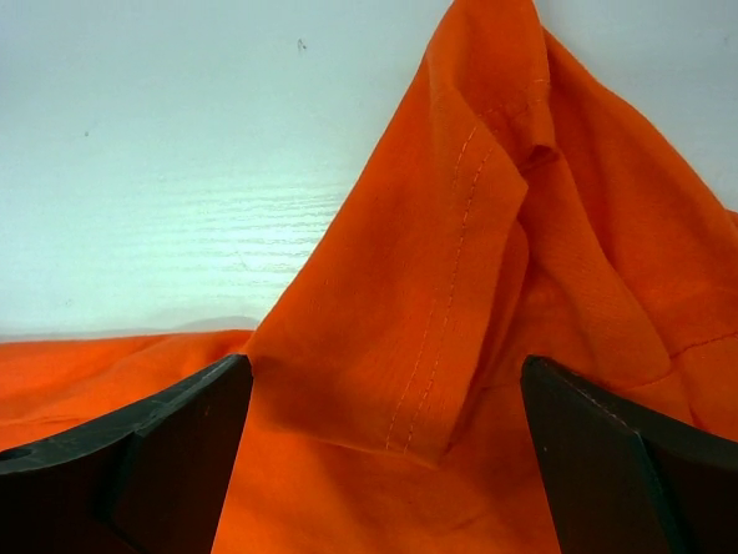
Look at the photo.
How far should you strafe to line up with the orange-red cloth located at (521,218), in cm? right by 4.4 centimeters
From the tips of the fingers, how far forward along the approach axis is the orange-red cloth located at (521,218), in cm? ~3.9 centimeters
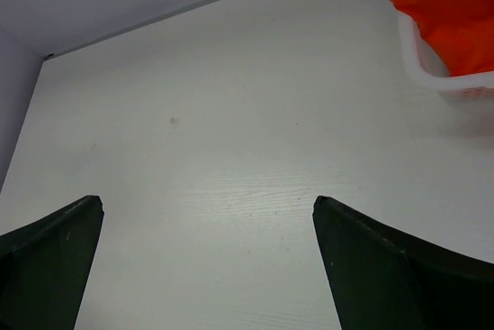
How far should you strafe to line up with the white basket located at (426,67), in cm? right by 22.6 centimeters
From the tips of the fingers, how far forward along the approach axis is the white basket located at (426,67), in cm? ~22.5 centimeters
